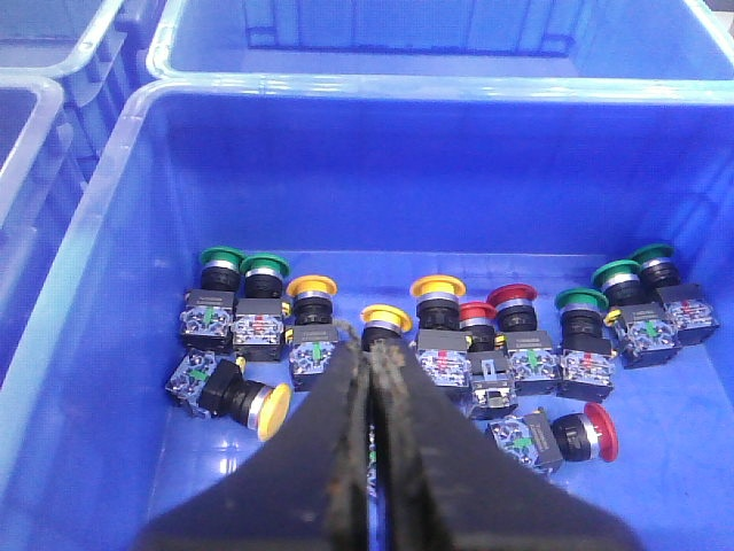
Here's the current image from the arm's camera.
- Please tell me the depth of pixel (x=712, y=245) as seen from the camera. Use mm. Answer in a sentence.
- The depth of pixel (x=712, y=245) is 429 mm.
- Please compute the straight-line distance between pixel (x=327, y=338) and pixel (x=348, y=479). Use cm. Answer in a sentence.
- A string stretched from pixel (x=327, y=338) to pixel (x=348, y=479) would measure 33 cm.
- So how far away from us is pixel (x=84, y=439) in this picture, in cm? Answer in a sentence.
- The estimated depth of pixel (x=84, y=439) from the camera is 26 cm.
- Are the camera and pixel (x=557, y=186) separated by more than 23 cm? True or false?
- True.
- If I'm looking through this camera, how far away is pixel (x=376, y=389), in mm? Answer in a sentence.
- The camera sees pixel (x=376, y=389) at a depth of 102 mm.
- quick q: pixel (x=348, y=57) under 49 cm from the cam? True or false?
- False.
